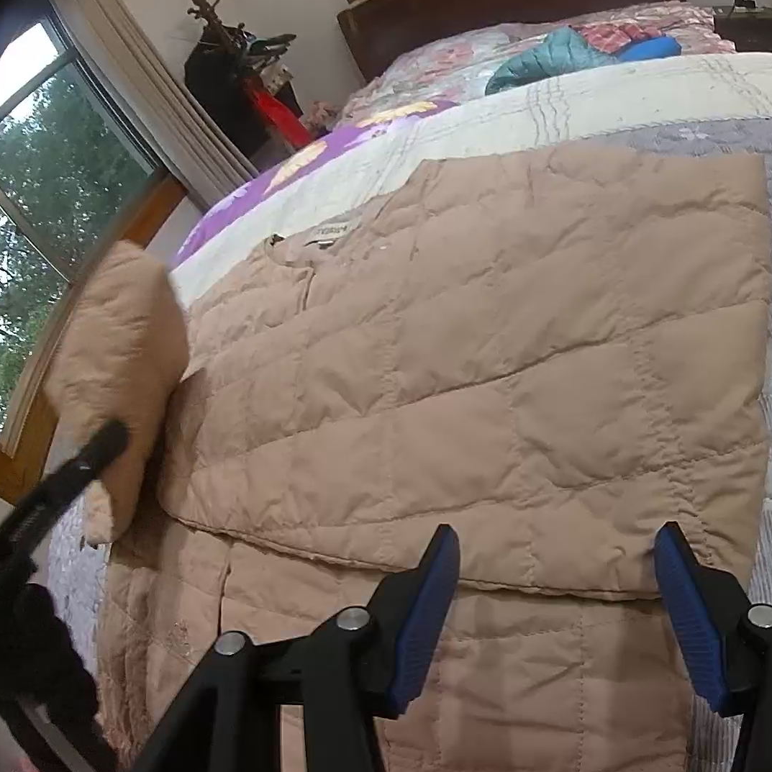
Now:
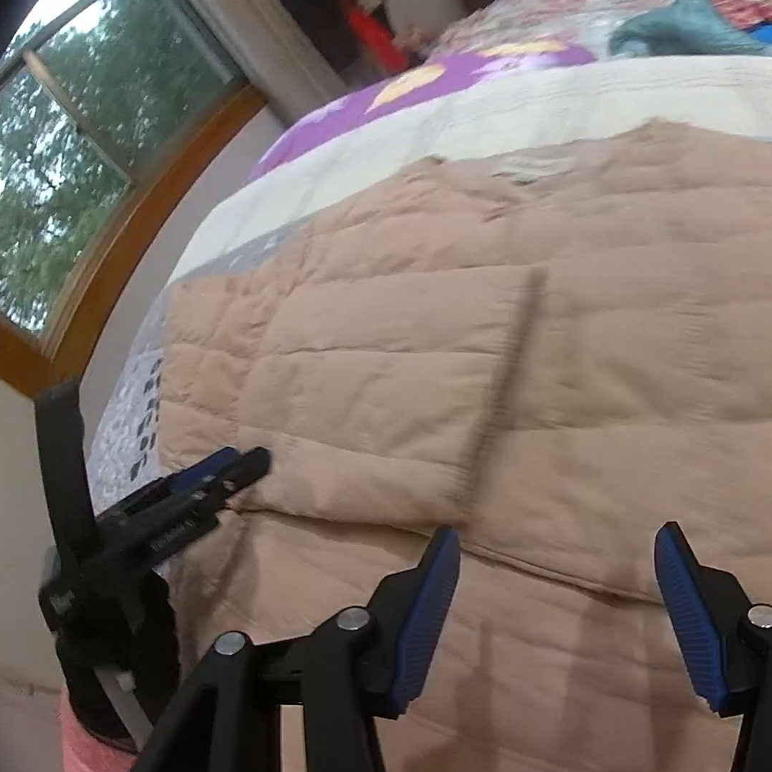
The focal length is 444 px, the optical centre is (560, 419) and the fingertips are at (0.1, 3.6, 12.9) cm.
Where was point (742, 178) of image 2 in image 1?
[478, 192]
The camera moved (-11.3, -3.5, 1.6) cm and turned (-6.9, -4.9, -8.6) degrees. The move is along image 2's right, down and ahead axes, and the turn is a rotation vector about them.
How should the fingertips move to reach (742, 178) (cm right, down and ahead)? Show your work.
Same point in image 1: (478, 192)
Lens distortion: too large to triangulate
Estimated depth ≈ 22.9 cm
Right of the camera ≈ 11.3 cm
Down from the camera ≈ -14.9 cm
Offset = (right, down, depth) − fingertips = (11.3, -14.9, 22.9) − (0.1, 3.6, 12.9) = (11.2, -18.5, 10.0) cm
Between the fingers? no
